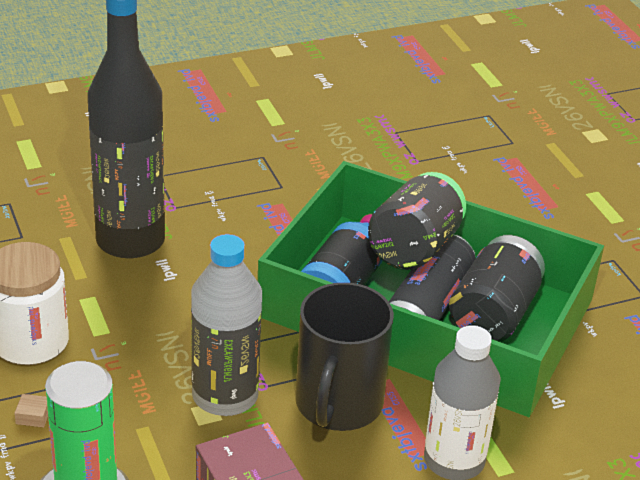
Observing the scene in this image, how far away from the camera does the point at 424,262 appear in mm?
1418

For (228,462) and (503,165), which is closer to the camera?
(228,462)

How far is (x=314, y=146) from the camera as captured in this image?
1.72m

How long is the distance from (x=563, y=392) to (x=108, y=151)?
20.41 inches

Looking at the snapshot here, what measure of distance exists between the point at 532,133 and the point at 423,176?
0.34 m

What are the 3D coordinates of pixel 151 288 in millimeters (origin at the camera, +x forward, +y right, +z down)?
(1494, -177, 51)

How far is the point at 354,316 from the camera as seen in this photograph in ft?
4.48

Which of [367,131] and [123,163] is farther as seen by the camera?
[367,131]

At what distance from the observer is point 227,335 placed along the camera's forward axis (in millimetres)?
1290

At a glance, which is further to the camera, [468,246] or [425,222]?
[468,246]

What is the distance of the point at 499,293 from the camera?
140.5cm

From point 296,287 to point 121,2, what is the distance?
12.89 inches

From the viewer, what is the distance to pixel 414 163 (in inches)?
66.88

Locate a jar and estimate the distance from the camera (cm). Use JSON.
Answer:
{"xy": [417, 220], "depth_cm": 139.9}

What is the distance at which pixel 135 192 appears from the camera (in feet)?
4.85

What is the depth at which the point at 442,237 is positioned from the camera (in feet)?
4.67

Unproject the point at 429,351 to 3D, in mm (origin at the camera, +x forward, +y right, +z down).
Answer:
(1385, 107, 109)

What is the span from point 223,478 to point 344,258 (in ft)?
1.09
